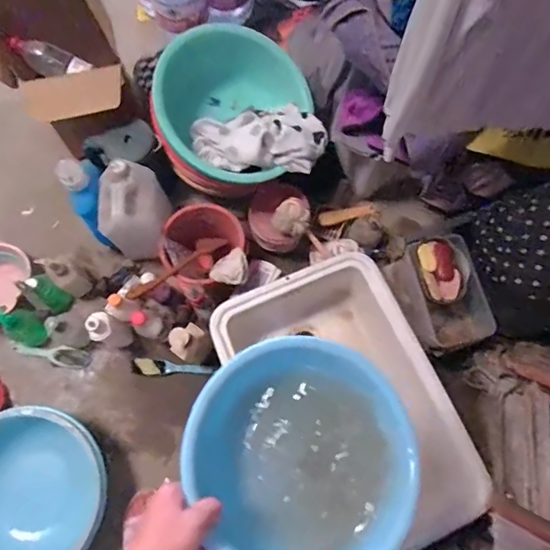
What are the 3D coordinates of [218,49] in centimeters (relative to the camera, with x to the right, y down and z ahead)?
(-13.6, -53.9, 108.4)

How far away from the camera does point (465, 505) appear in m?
0.88

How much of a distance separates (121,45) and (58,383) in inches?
48.50

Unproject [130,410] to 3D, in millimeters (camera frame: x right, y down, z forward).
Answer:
(-385, 363, 1207)

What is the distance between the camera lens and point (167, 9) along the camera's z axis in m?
1.29

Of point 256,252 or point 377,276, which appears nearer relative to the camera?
point 377,276

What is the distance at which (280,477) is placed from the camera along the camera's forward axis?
52.9 centimetres

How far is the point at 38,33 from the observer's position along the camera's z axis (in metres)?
1.18

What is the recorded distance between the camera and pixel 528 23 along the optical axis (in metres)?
0.86

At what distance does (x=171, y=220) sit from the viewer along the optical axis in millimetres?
1130

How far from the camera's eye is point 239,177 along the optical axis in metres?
1.05

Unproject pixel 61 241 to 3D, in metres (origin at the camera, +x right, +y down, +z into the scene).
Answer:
(-0.662, -0.103, 1.402)

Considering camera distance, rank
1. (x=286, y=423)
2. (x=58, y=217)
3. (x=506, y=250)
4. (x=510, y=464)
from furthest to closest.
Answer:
(x=58, y=217)
(x=506, y=250)
(x=510, y=464)
(x=286, y=423)

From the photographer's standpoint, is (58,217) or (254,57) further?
(58,217)

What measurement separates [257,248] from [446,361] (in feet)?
1.80

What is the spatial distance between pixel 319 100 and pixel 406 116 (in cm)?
49.3

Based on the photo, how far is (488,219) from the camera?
37.34 inches

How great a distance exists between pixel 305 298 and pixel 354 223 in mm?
271

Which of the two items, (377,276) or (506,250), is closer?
(506,250)

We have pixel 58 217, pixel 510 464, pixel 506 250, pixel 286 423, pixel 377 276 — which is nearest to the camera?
pixel 286 423

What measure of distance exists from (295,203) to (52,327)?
25.62 inches

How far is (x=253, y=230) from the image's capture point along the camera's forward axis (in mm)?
1209

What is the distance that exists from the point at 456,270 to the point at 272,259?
46.7 cm
